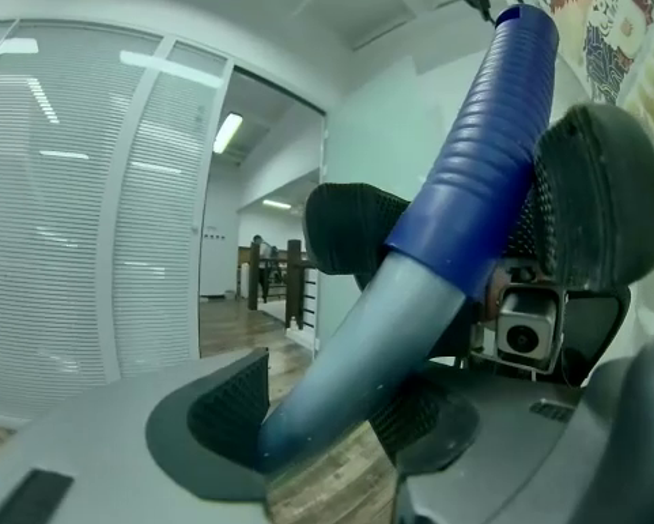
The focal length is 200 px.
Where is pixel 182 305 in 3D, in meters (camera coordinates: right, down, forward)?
(-0.808, 0.261, 0.998)

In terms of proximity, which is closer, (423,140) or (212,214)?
(423,140)

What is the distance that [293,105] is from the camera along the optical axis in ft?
9.752

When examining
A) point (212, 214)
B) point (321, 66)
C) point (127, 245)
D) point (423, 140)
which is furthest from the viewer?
point (212, 214)

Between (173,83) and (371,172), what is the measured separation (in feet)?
4.719

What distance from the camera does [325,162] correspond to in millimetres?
1670

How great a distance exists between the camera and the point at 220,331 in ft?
8.904

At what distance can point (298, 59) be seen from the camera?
4.520 ft

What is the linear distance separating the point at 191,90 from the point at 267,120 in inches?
114.51

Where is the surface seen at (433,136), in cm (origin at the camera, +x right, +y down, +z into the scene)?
(62.5, -70.8, 100.0)

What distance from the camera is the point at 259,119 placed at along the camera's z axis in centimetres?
321.6

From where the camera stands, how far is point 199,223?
1035mm

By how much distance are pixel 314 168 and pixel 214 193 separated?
3.216 m

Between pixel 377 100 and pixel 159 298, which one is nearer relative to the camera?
pixel 159 298

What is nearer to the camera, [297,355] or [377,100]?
[377,100]

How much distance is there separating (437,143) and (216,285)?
5.099 meters

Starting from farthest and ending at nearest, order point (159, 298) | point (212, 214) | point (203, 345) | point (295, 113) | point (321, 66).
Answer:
point (212, 214) → point (295, 113) → point (203, 345) → point (321, 66) → point (159, 298)

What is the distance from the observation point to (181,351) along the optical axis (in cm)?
98.7

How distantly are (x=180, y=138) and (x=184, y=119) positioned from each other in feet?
0.446

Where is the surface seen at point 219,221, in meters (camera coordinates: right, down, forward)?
(-2.636, -0.985, 4.578)

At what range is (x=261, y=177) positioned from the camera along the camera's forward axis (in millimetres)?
3724

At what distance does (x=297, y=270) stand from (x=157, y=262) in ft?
6.660

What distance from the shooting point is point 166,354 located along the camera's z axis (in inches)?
36.43
